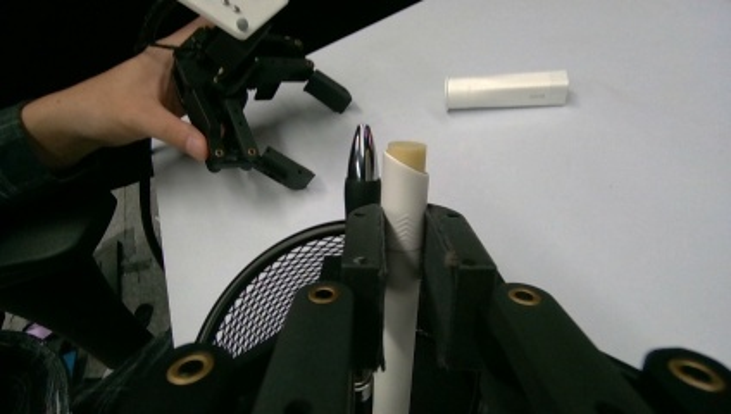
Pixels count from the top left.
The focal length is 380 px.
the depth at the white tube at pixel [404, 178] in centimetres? Close to 9.4 centimeters.
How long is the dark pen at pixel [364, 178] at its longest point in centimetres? About 2.1 centimeters, I think.
